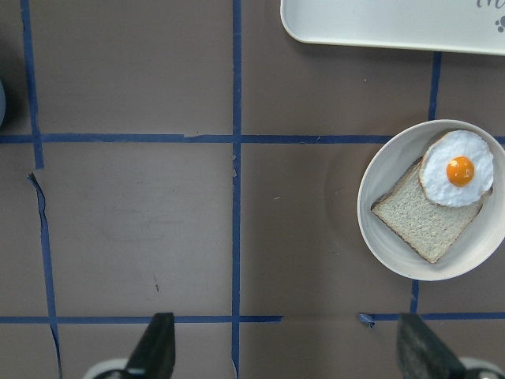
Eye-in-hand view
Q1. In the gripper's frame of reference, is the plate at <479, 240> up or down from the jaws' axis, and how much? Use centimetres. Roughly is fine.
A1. Shift 4 cm down.

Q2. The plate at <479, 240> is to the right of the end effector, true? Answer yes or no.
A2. Yes

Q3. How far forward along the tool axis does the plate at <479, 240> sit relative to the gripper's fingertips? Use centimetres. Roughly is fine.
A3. 31 cm ahead.

